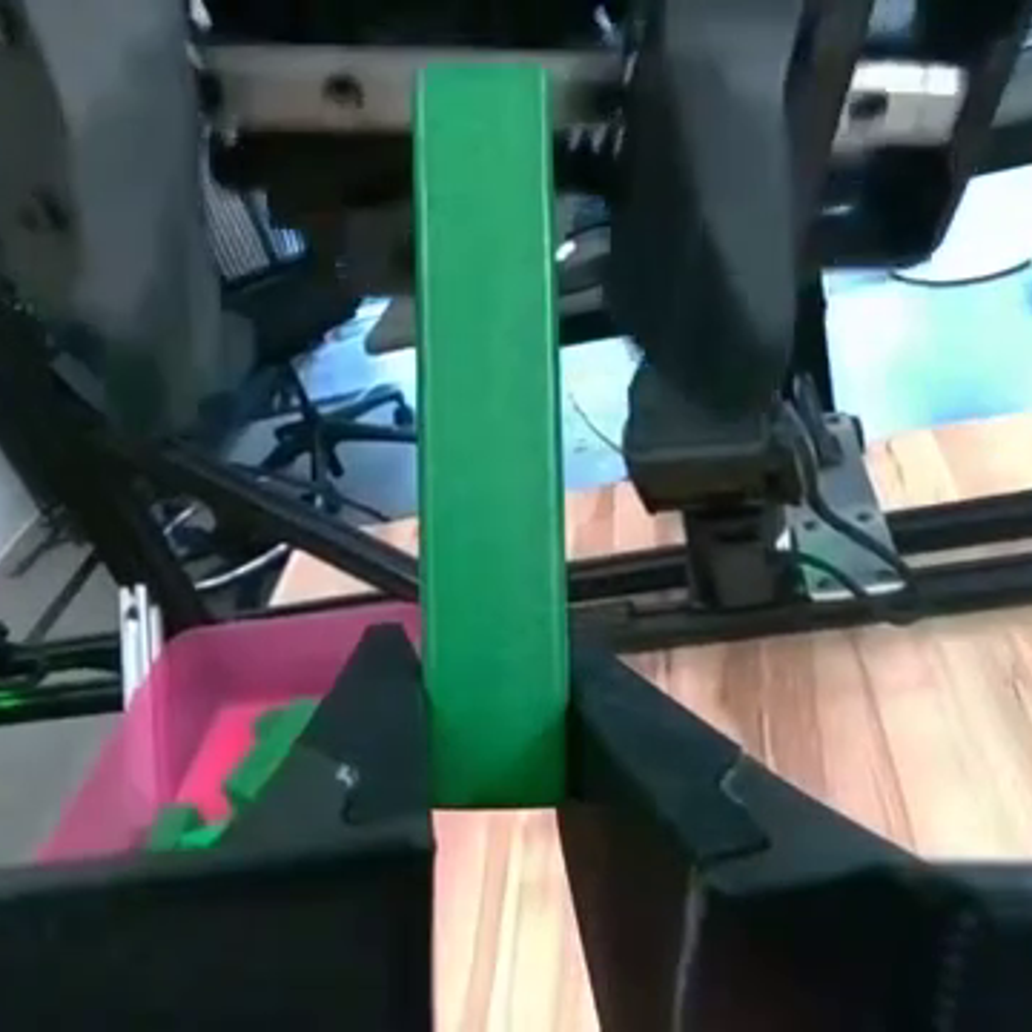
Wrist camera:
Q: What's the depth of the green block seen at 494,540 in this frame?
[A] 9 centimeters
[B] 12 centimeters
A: A
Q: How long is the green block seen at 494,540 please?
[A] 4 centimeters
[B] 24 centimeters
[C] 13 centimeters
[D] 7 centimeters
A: D
